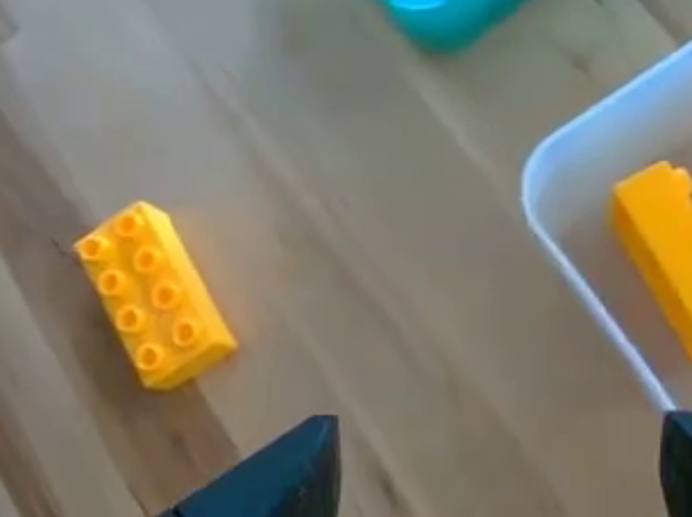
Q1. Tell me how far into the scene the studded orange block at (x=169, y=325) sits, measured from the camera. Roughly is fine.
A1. Approximately 27 cm.

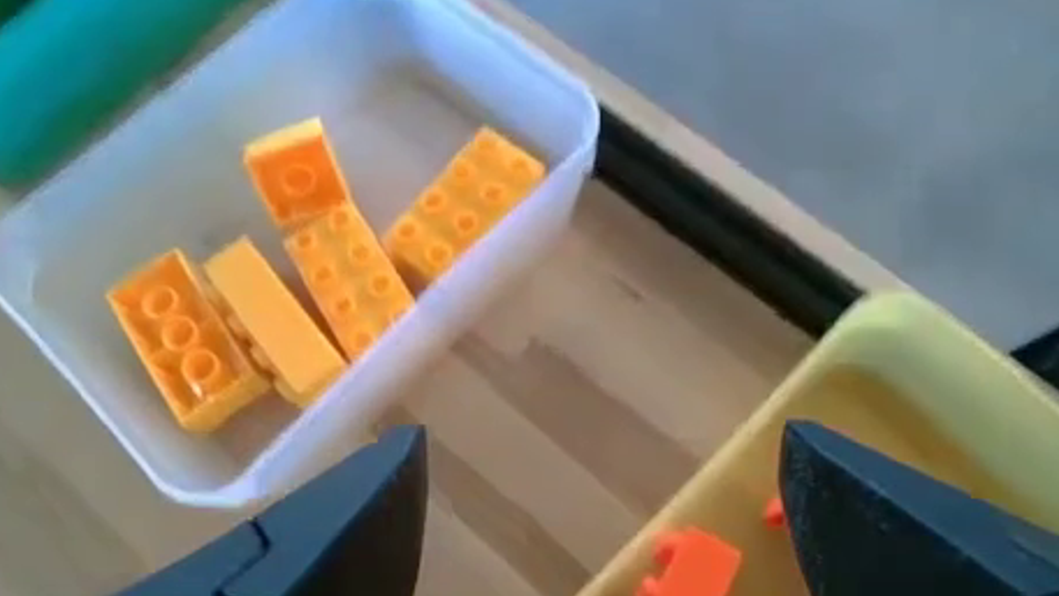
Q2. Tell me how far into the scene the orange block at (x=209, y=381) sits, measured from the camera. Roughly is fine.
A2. Approximately 27 cm.

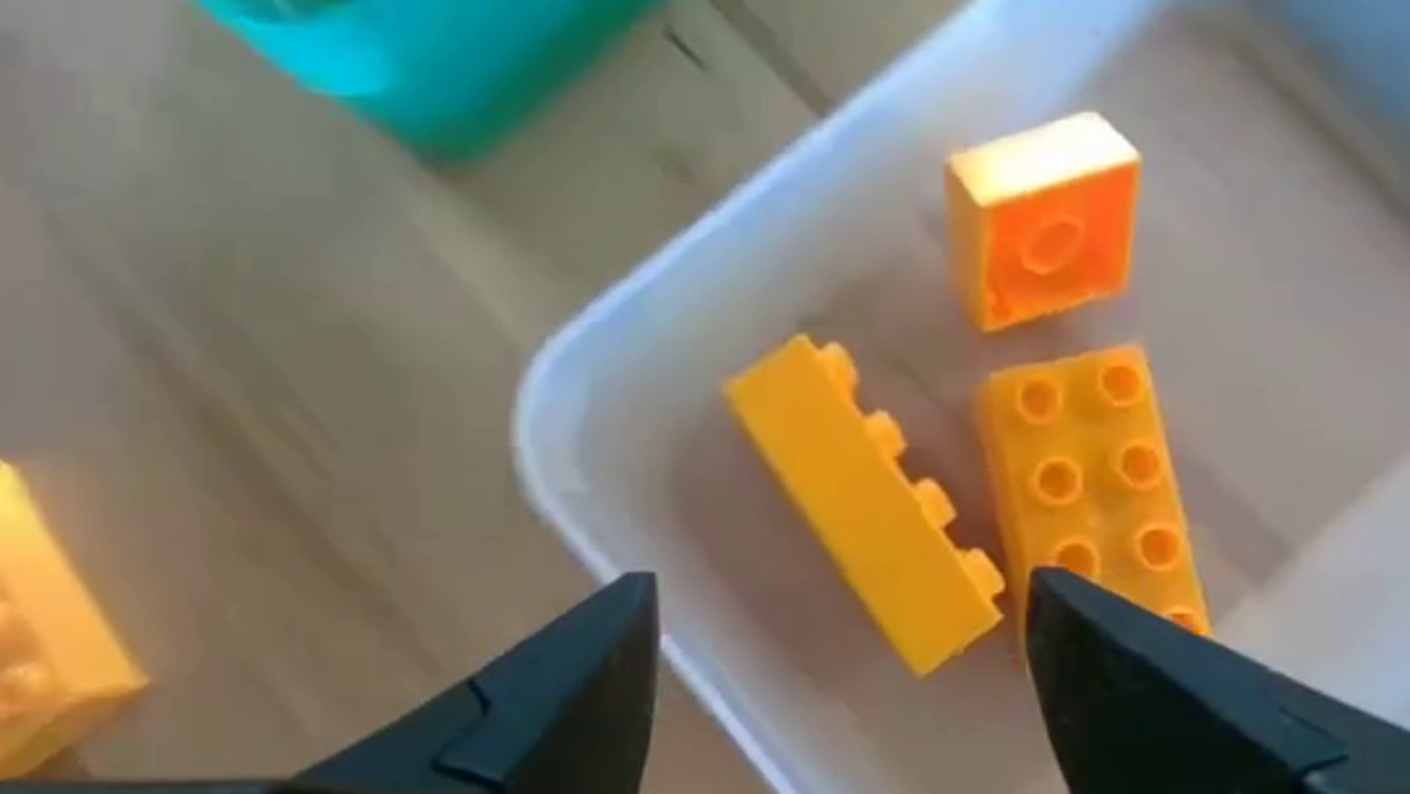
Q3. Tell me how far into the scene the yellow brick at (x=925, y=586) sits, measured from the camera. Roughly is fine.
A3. Approximately 16 cm.

